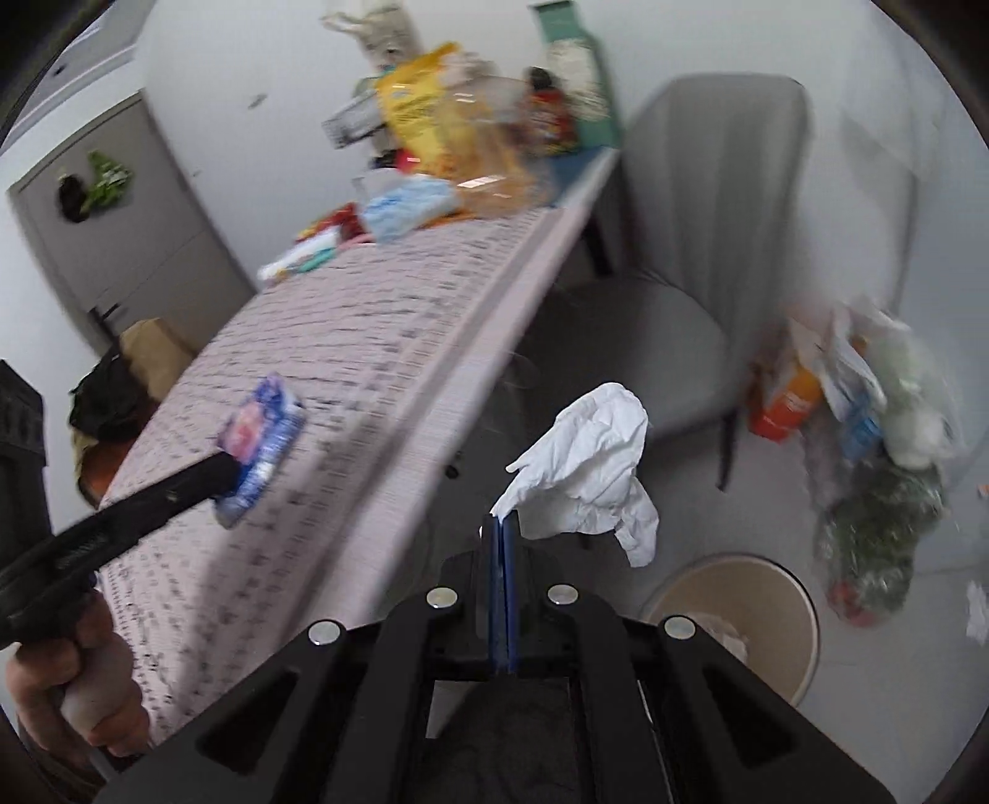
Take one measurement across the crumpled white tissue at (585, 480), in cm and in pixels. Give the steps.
True span ~ 5.7 cm
Endpoints: (572, 534), (611, 382)
Span in the image = sqrt((611 - 572)**2 + (534 - 382)**2) = 157 px
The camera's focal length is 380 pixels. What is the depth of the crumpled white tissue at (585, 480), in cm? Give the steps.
Depth = focal length * true span / span in the image = 380 * 5.7 / 157 = 13.8 cm
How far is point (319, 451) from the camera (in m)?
0.237
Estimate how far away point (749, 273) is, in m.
0.378
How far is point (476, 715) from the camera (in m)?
0.257
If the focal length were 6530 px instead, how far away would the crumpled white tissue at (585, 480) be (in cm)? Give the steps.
Depth = focal length * true span / span in the image = 6530 * 5.7 / 157 = 237.1 cm
